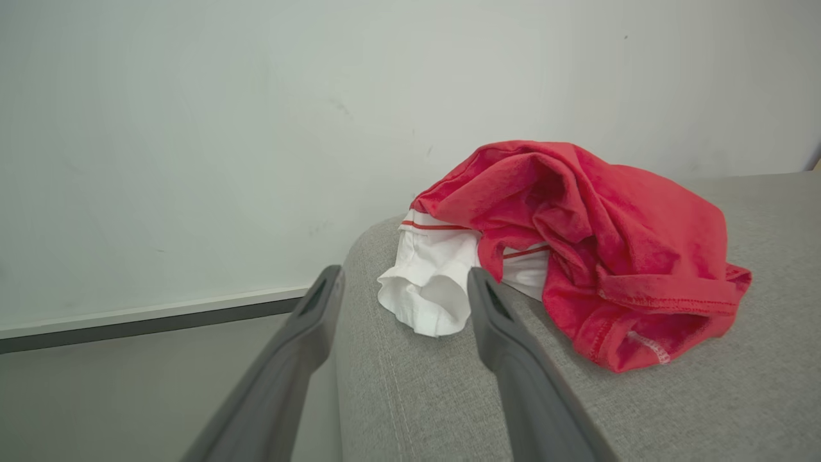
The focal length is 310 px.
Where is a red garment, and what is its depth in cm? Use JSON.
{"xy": [645, 287], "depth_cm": 15.7}
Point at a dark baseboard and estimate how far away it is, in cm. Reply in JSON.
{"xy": [172, 323], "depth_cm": 64.1}
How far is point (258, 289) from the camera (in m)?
0.66
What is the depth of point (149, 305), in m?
0.61
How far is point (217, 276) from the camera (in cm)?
61.6
